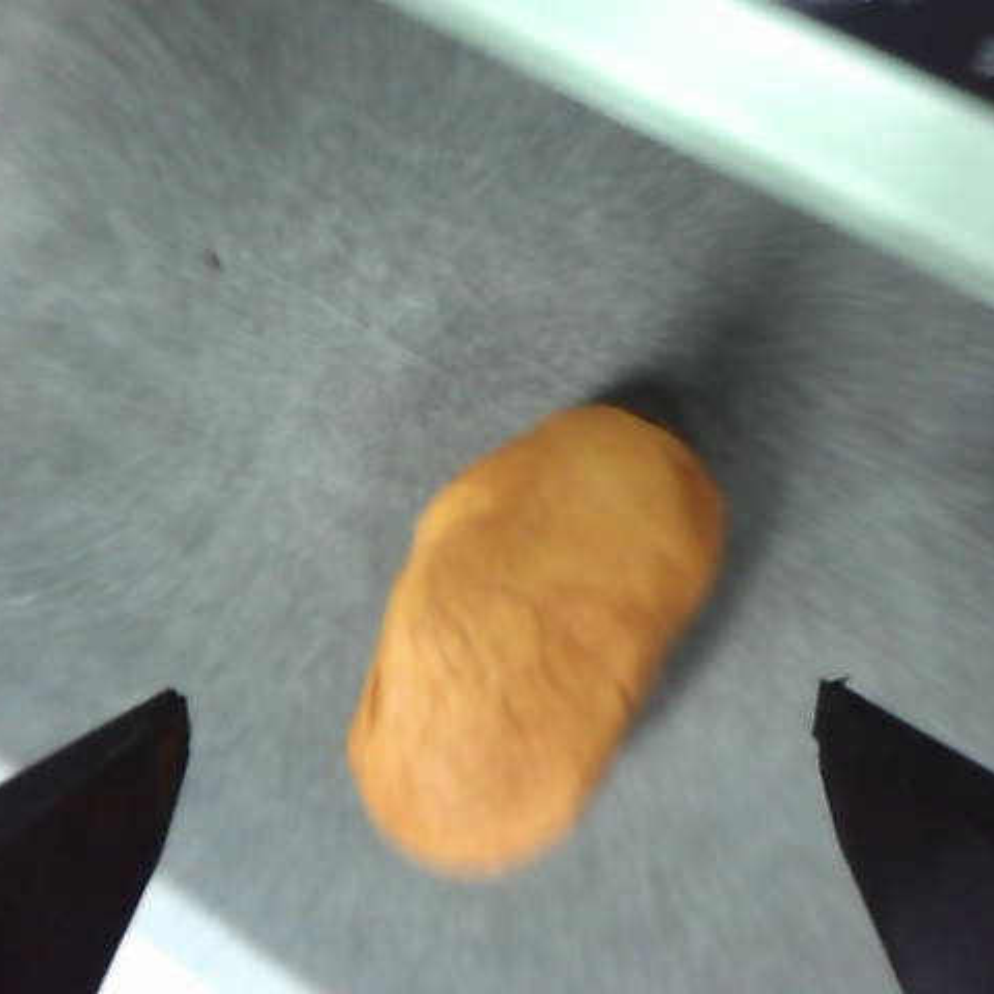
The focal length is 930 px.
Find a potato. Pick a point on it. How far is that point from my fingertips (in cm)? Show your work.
Where the fingertips would meet: pixel (508, 718), depth ~ 12.3 cm
Potato: pixel (537, 632), depth ~ 15.5 cm
Forward = object depth - fingertip depth = 15.5 - 12.3 = 3.2 cm
Right of the fingertips ~ 0.5 cm
Down from the fingertips ~ -0.6 cm
Total distance = sqrt(forward**2 + right**2 + down**2) = sqrt(3.2**2 + 0.5**2 + (-0.6)**2) = 3.3 cm
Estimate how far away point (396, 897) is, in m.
0.219
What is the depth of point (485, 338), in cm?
20.0
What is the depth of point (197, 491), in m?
0.222
